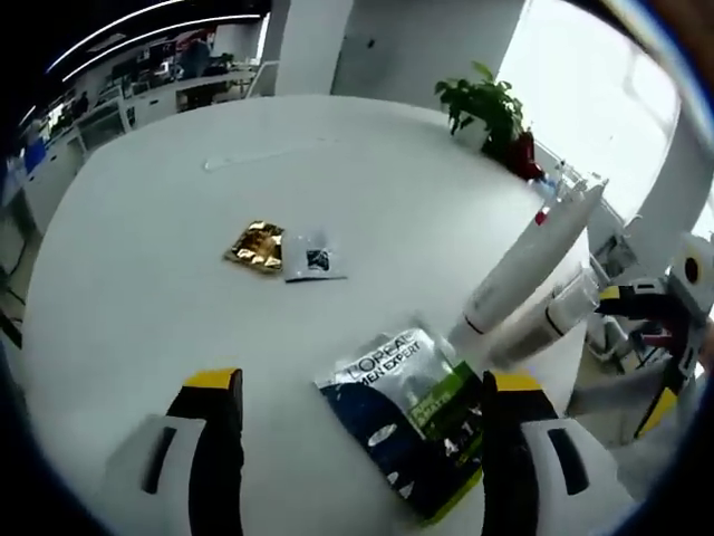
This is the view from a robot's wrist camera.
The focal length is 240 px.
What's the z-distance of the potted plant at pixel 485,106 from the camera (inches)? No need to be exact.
24 in from the camera.
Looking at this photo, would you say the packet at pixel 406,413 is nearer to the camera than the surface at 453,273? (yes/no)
yes
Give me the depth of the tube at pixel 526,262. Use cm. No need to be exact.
Close to 13 cm.
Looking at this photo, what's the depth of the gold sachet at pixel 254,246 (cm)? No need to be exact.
It's roughly 23 cm from the lens.
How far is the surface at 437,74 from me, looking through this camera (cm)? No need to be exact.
The depth is 180 cm.
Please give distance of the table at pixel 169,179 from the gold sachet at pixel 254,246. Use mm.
That's roughly 251 mm.
